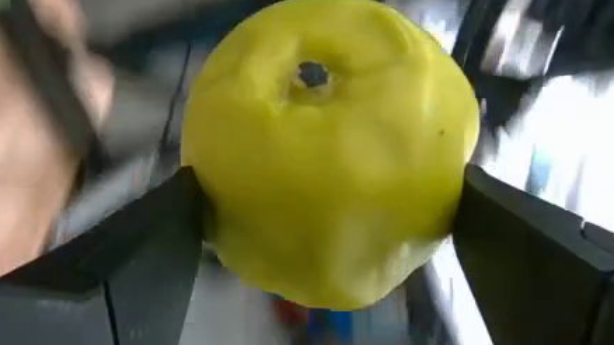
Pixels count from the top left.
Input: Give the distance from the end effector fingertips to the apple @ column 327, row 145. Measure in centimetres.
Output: 2.7 centimetres
